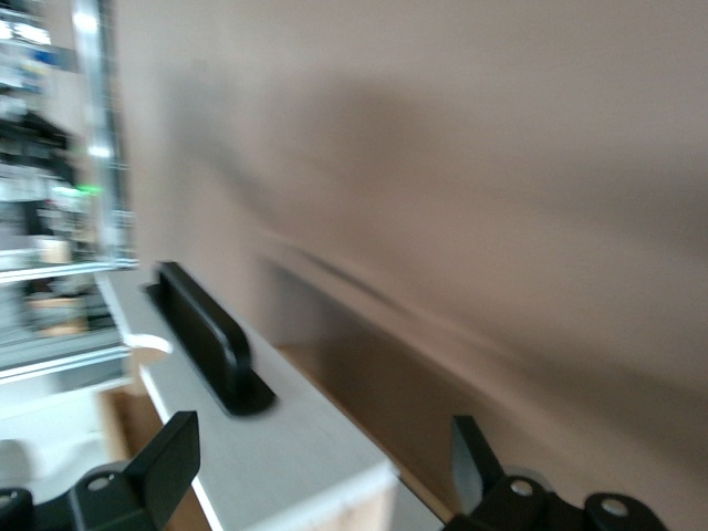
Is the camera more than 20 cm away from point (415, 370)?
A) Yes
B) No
A) Yes
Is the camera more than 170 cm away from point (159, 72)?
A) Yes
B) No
B) No
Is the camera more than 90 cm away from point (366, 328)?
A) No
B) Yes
A) No
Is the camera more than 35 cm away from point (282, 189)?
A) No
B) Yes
B) Yes
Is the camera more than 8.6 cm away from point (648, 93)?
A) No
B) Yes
B) Yes
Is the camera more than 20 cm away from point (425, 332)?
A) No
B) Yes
B) Yes
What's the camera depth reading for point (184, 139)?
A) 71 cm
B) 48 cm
A) 71 cm
